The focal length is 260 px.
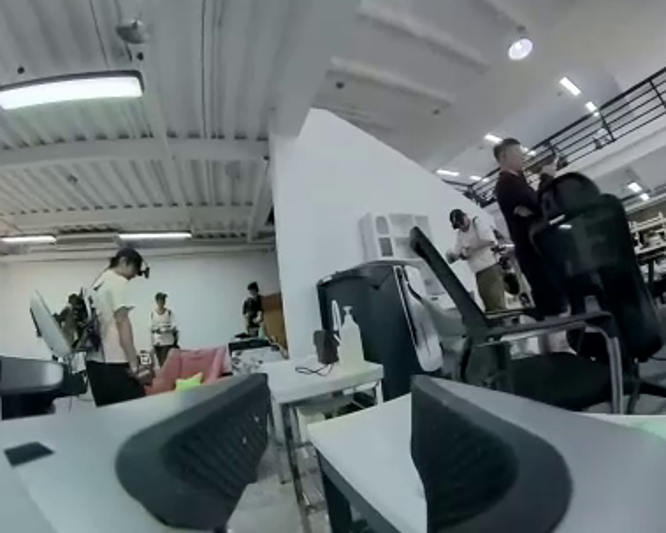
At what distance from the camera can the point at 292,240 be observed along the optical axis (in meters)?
2.126

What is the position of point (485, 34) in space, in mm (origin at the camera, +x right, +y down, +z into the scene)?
(3426, -5164, 4251)

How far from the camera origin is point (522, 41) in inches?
132.84

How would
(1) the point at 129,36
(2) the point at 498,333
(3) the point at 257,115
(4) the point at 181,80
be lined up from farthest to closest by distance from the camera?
(3) the point at 257,115 > (4) the point at 181,80 > (1) the point at 129,36 > (2) the point at 498,333

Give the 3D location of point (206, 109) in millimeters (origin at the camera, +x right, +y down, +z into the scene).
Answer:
(-1136, -1380, 2036)

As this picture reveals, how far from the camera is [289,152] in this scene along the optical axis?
226.4 cm

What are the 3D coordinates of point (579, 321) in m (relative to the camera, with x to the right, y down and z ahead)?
(0.598, 0.142, 0.510)

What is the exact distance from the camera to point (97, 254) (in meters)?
3.875

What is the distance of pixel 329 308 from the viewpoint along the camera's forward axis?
79.71 inches

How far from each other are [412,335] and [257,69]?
2250 millimetres

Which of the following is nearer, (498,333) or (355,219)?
(498,333)

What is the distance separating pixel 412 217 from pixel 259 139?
7.089 feet

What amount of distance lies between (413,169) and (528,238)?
297.1 cm

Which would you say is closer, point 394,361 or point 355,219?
point 394,361

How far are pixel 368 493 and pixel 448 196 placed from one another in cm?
457.0

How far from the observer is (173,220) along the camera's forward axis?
3.807 meters

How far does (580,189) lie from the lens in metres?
0.797

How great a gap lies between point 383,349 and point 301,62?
198.6 centimetres

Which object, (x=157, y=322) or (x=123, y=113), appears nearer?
(x=123, y=113)

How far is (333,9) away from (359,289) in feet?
5.581

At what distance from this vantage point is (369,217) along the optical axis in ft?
10.568

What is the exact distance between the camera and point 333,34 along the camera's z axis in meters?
1.296

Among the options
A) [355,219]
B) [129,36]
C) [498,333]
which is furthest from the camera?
[355,219]
